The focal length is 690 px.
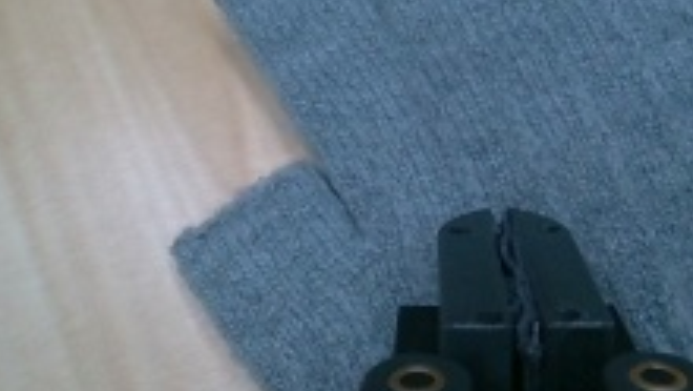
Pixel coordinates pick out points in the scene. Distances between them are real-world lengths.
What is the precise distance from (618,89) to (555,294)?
0.144 feet

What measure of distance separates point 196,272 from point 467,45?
6.2 centimetres

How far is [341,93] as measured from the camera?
0.410 feet

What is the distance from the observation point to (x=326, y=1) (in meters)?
0.135

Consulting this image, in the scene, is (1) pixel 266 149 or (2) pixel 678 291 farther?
(1) pixel 266 149

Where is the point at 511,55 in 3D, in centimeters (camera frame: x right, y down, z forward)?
(3.0, -2.6, 12.4)

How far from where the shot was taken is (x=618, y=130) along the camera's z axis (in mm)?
95

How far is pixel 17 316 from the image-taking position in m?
0.129

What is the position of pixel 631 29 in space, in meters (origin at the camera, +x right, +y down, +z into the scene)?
(0.052, -0.031, 0.121)

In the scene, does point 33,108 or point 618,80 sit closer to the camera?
point 618,80

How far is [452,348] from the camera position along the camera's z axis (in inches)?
2.93

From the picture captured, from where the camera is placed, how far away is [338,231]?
4.44 inches

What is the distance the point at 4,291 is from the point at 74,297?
13mm

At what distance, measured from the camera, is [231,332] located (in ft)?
0.395

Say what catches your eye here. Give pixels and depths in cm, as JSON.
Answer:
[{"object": "grey fingerless glove", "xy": [562, 80], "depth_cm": 11.3}]

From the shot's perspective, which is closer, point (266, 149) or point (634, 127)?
point (634, 127)

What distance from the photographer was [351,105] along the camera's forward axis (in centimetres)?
12.3

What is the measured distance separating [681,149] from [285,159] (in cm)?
6.9
